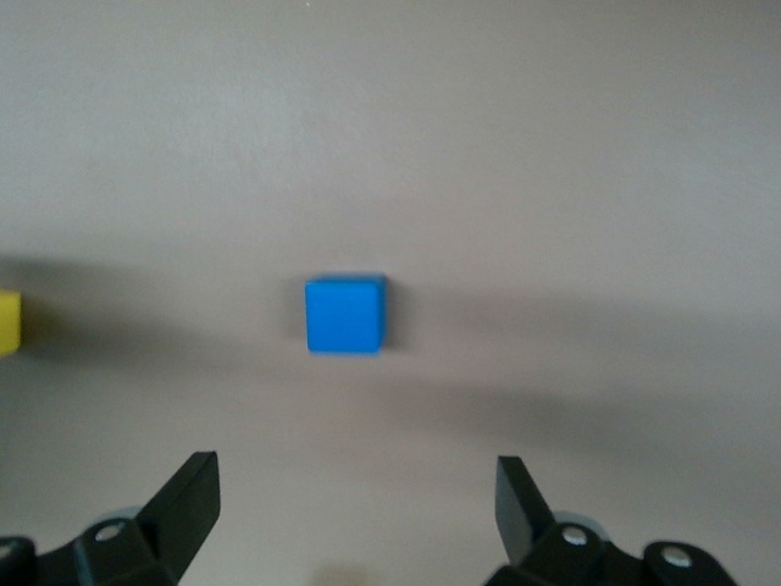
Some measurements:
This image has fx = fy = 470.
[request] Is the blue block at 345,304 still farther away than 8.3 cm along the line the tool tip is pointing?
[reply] yes
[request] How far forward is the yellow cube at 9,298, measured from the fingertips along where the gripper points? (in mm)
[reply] around 225 mm
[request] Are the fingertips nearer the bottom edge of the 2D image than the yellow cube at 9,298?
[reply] yes
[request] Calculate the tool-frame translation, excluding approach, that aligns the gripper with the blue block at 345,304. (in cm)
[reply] 2.0 cm left; 3.5 cm up
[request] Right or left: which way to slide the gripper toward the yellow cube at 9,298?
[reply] left
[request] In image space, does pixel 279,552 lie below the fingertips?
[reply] yes
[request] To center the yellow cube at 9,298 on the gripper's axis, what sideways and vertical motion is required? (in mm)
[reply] 300 mm left; 31 mm up
